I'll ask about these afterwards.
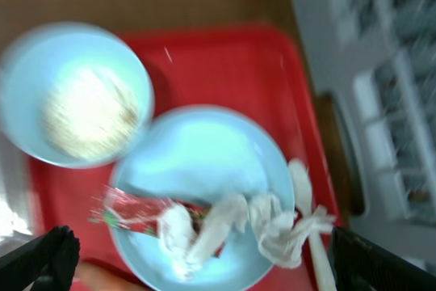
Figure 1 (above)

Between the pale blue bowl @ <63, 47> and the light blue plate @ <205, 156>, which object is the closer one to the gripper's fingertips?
The light blue plate.
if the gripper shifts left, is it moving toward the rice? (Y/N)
Y.
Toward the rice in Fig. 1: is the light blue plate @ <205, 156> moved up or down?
Up.
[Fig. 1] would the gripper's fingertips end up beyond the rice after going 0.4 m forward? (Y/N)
Y.
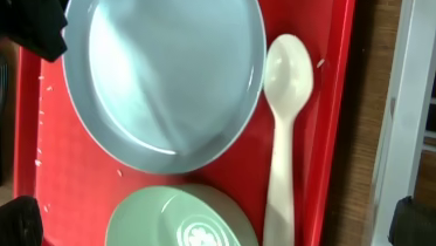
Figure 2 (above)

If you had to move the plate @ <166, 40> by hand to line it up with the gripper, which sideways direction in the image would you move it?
Right.
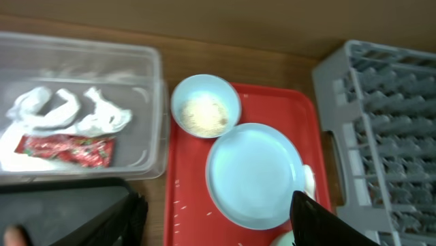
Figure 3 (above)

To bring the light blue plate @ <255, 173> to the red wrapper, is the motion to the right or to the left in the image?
Left.
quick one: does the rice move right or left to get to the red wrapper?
Left.
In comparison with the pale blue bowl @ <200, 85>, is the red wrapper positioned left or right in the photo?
Left.
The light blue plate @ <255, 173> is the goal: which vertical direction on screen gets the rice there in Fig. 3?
Down.
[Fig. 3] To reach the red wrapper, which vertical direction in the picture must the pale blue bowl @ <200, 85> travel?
Down.
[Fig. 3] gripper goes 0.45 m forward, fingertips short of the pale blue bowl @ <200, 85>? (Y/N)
N.
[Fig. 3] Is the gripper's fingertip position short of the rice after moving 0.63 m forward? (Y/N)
N.
